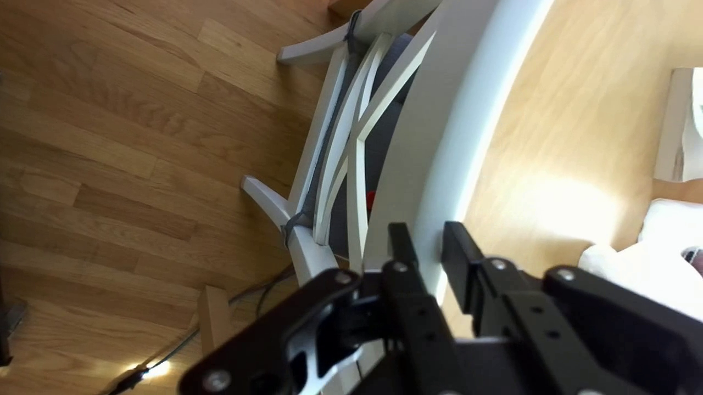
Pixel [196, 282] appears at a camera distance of 42.1 inches.
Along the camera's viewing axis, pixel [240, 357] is 3.5 inches out.
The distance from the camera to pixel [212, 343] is 32.9 inches.
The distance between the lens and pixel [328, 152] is 23.2 inches.
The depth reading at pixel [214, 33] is 37.5 inches.
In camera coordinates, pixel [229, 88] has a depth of 39.1 inches.
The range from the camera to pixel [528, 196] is 17.1 inches.
